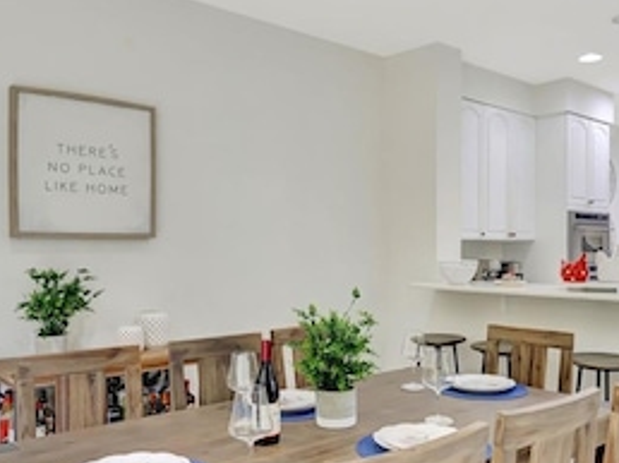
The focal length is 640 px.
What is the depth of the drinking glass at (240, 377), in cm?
165.7
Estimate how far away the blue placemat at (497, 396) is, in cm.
229.3
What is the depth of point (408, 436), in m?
1.728
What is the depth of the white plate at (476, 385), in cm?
233.4
